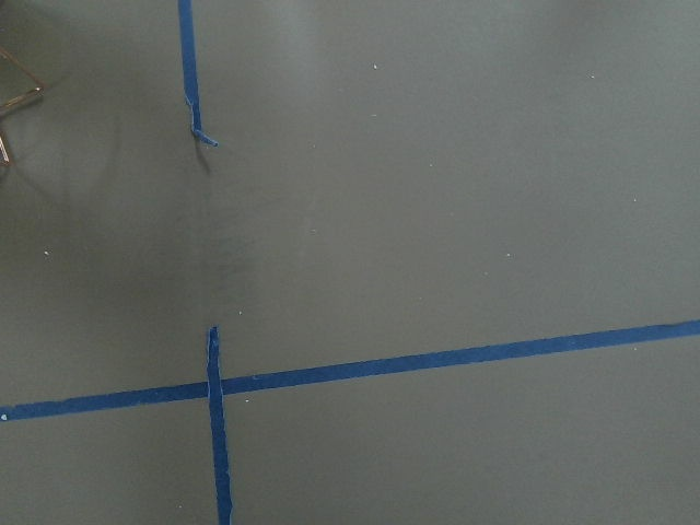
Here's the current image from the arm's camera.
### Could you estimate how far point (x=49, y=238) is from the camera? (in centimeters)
33.8 cm

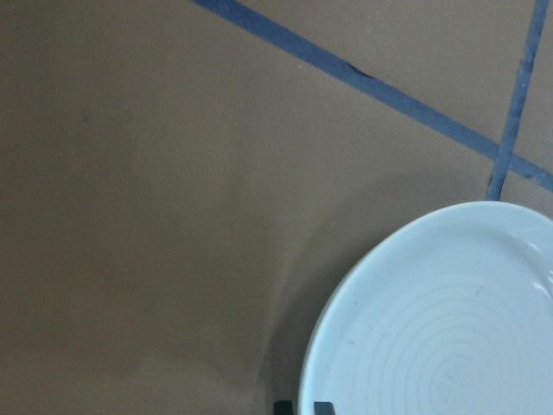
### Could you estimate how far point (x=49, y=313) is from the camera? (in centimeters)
15.0 cm

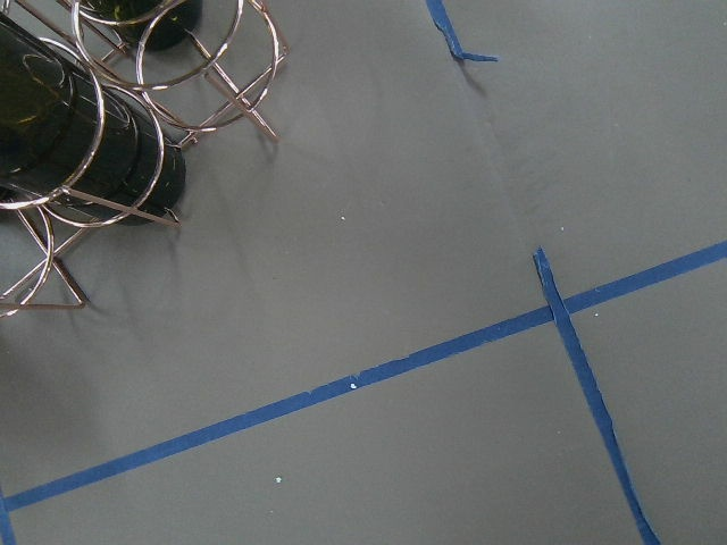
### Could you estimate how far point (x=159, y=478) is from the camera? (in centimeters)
34.3 cm

